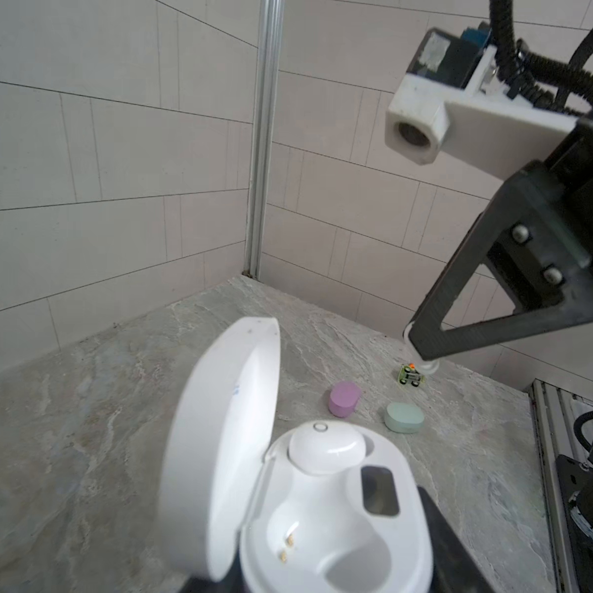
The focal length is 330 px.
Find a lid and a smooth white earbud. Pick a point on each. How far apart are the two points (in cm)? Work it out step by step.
Lid: pixel (221, 431), depth: about 6.5 cm
Smooth white earbud: pixel (326, 445), depth: about 8.4 cm
Offset across the image: about 2.2 cm
Depth offset = 8.4 - 6.5 = 1.9 cm
Distance = sqrt(offset across the image^2 + depth offset^2) = sqrt(2.2^2 + 1.9^2) = 2.9 cm
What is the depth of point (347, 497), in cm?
7.2
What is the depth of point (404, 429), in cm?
49.3
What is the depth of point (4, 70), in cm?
37.9
